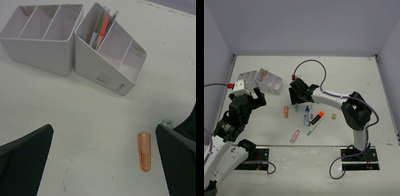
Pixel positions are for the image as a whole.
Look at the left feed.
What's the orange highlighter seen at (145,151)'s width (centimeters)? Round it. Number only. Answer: 3
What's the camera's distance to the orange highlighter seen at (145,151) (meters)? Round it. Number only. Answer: 0.38
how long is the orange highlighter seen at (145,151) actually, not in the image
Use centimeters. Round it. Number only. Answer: 8
